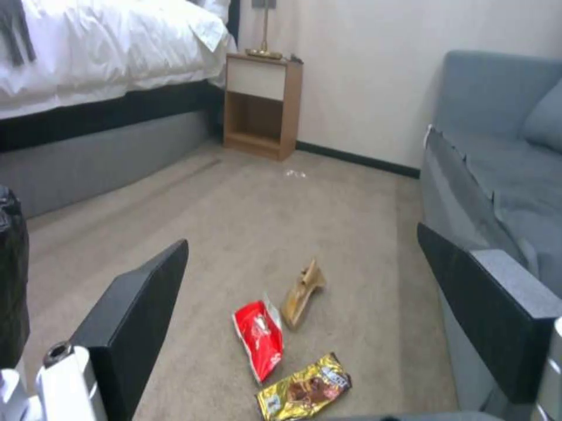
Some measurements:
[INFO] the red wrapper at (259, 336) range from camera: 0.61 metres
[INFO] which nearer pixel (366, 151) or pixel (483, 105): pixel (483, 105)
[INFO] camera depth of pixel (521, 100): 1.40 metres
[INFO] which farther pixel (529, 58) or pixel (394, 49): pixel (394, 49)
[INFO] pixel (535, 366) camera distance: 0.08 metres
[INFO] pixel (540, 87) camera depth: 1.36 metres
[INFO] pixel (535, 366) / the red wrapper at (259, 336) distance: 0.58 metres
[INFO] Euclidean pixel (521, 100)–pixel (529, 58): 0.15 metres
